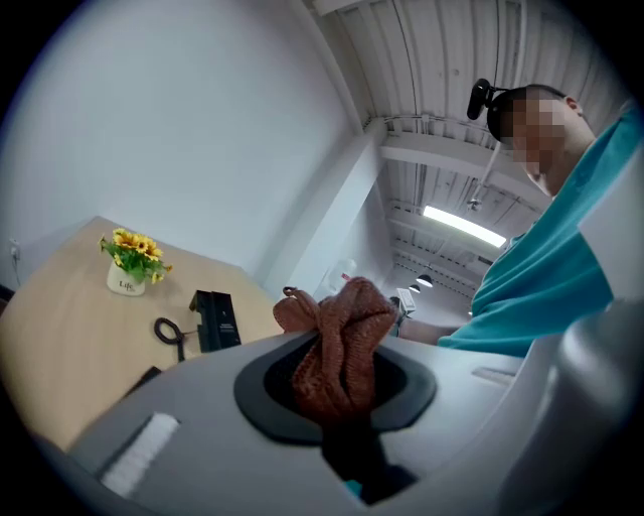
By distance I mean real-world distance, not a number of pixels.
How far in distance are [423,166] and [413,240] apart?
275.2 cm

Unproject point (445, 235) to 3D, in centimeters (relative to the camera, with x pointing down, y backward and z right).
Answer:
(-40.7, -258.4, 242.5)

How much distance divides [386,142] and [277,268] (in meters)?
1.88

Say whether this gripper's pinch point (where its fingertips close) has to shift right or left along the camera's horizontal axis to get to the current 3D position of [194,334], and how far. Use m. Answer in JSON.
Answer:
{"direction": "left", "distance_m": 0.363}

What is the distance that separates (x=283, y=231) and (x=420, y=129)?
1.89 metres

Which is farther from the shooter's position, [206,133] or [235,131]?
[235,131]

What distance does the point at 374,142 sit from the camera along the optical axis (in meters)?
1.41

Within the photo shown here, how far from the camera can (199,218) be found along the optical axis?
74.6 centimetres

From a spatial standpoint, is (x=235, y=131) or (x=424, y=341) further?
(x=235, y=131)

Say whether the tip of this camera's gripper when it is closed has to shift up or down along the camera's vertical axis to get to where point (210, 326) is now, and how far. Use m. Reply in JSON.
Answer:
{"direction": "down", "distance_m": 0.138}

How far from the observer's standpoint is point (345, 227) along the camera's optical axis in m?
1.60

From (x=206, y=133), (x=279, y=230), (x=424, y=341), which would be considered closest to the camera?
(x=424, y=341)

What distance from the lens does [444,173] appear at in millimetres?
1620

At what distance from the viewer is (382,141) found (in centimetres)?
151.9

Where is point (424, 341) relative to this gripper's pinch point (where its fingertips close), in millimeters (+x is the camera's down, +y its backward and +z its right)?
(170, -214, 250)

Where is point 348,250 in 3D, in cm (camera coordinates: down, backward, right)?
(-8.4, -249.7, 39.7)

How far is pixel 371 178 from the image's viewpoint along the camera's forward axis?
1643 millimetres

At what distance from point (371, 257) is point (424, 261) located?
6.580 ft

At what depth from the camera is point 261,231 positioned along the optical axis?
112.7 centimetres

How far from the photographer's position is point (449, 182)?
5.557ft

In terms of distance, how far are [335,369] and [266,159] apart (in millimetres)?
1179

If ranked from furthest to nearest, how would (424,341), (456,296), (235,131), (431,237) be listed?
(456,296) > (431,237) > (235,131) > (424,341)

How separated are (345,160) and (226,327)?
1.60 m

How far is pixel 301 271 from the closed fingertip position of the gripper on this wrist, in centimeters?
122.9

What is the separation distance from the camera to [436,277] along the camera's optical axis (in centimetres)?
440.9

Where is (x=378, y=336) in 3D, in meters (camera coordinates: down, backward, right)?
(0.045, -0.077, 0.030)

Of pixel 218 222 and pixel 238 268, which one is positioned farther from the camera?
pixel 238 268
